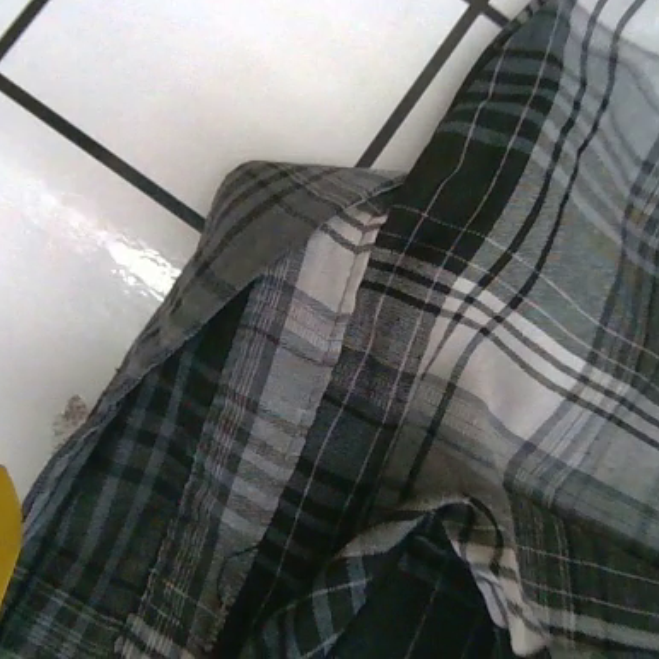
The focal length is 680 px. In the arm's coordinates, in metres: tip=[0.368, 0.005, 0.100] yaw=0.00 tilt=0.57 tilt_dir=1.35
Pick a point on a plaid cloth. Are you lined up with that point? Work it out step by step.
Plaid cloth: at (412, 419)
Spot straight below the gripper: (305, 421)
Offset right in the image ≈ 0.026 m
Offset up in the image ≈ 0.000 m
Image right, in the arm's axes = (cos(yaw), sin(yaw)) = (cos(0.00), sin(0.00)) = (1.000, 0.000)
Image up, in the arm's axes = (-sin(yaw), cos(yaw)) = (0.000, 1.000)
Move = offset right · image right + offset up · image up = 0.026 · (1.000, 0.000) + 0.000 · (0.000, 1.000) = (0.026, 0.000) m
Target = tip + move = (0.368, 0.005) + (0.026, 0.000) = (0.394, 0.005) m
Length of the move = √(0.026² + 0.000²) = 0.026 m
Lined up (within 0.02 m)? 0.026 ≥ 0.02, so no
